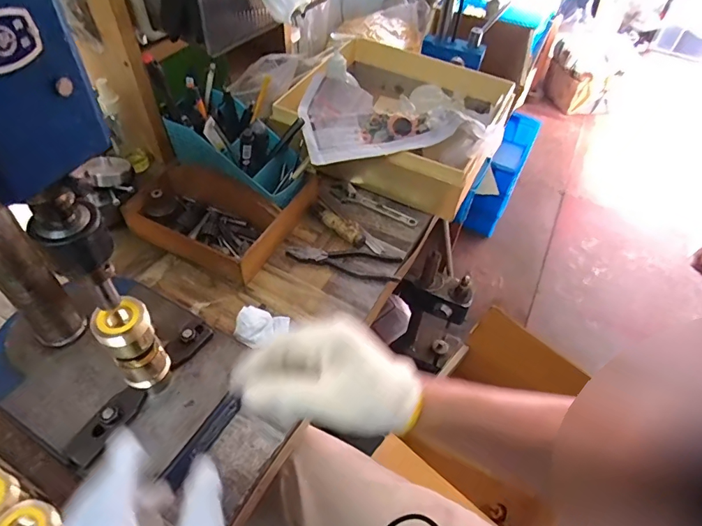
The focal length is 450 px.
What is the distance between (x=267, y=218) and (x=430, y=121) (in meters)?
0.262

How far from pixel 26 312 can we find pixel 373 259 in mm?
393

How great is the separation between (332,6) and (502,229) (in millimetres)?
965

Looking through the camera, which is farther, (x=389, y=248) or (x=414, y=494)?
(x=389, y=248)

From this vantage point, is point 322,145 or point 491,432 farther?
point 322,145

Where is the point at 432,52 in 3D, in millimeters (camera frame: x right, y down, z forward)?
(219, -563, 1201)

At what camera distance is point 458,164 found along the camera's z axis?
0.624 m

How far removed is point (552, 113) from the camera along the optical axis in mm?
2162

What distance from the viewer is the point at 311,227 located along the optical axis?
2.147 feet

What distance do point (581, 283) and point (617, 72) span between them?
1.141 meters

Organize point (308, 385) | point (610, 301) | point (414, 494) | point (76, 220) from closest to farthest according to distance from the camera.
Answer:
1. point (76, 220)
2. point (308, 385)
3. point (414, 494)
4. point (610, 301)

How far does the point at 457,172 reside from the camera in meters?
0.605

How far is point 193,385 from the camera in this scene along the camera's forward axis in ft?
1.449

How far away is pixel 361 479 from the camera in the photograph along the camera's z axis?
548 mm

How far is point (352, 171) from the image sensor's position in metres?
0.702

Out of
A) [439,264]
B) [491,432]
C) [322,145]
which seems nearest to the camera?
[491,432]

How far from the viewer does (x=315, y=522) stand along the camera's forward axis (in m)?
0.542

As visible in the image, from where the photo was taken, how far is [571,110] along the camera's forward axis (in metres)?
2.174

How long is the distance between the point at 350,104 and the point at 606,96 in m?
2.003

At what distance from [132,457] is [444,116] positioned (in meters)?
0.538

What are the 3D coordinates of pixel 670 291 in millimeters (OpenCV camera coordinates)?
(1147, 104, 1609)

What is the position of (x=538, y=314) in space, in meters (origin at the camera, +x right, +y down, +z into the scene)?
(0.644, 0.179, 1.543)

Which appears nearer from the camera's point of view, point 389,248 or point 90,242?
point 90,242
